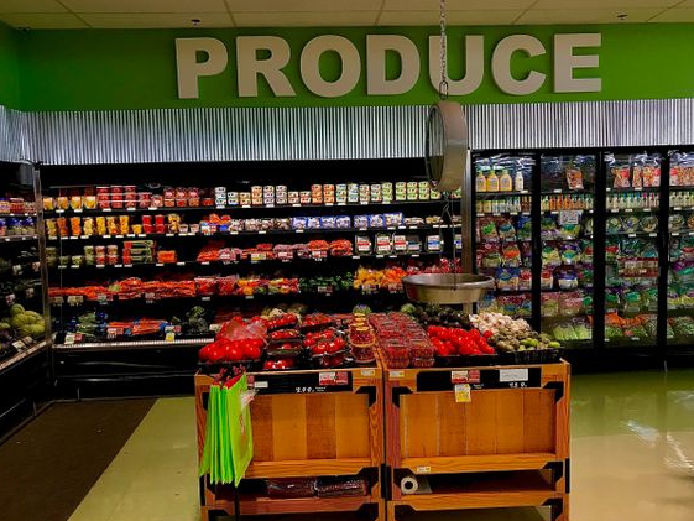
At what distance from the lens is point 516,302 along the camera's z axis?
6.73 meters

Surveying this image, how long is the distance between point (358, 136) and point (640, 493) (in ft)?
12.9

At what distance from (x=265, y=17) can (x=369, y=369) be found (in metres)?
4.02

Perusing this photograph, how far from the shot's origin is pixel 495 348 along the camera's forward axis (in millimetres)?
3768

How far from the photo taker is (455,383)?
139 inches

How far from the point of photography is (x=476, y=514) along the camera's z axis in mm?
3776

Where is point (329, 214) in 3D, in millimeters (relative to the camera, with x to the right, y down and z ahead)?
(-184, -489, 6647)

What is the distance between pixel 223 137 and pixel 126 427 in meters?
2.82

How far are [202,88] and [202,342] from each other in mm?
2610

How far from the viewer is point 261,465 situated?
11.6ft

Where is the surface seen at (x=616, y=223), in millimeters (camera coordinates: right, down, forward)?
(2918, -401, 6686)

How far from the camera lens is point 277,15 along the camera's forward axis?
19.7ft

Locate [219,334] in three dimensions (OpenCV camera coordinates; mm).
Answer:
(-824, 480, 4038)

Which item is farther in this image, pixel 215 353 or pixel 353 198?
pixel 353 198

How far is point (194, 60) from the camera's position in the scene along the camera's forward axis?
6.39 m

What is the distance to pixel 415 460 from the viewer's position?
356 cm

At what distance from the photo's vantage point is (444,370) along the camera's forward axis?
3537mm

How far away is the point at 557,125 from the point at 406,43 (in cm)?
177

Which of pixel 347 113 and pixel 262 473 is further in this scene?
pixel 347 113

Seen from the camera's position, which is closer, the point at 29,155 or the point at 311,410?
the point at 311,410

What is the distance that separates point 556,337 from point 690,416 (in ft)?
5.51
